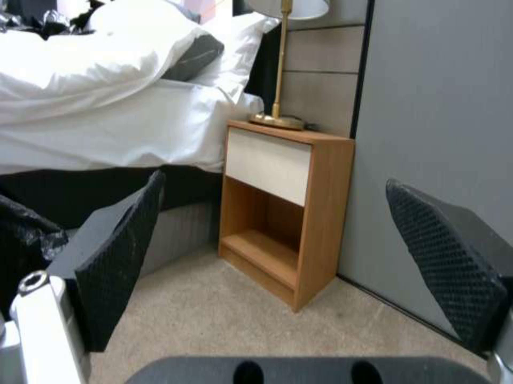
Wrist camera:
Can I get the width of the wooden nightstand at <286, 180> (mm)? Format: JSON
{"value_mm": 467}

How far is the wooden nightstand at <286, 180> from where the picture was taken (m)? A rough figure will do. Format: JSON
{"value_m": 0.80}

